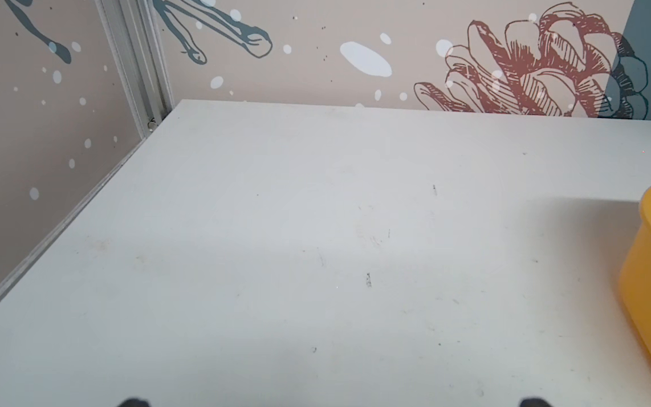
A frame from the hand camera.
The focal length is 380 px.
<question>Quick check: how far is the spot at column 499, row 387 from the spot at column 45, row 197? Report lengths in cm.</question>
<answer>38.6 cm.</answer>
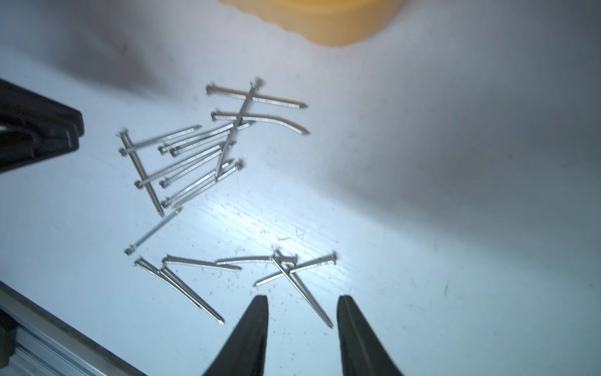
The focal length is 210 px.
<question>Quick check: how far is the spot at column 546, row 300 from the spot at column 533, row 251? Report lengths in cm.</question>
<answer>3.4 cm.</answer>
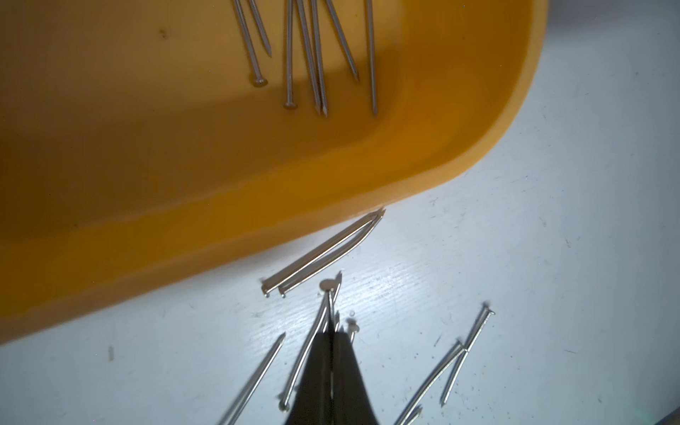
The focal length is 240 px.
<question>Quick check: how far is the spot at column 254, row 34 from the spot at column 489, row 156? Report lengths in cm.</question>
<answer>15.0 cm.</answer>
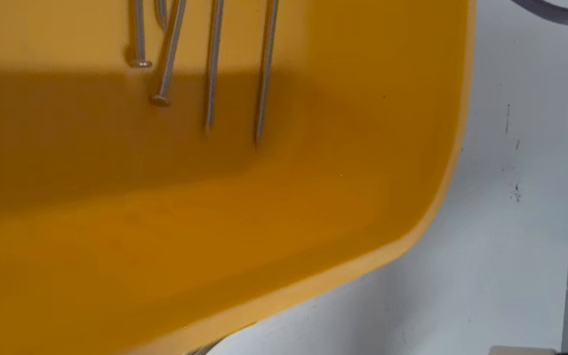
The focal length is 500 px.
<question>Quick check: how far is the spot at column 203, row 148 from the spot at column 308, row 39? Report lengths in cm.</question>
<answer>6.5 cm.</answer>
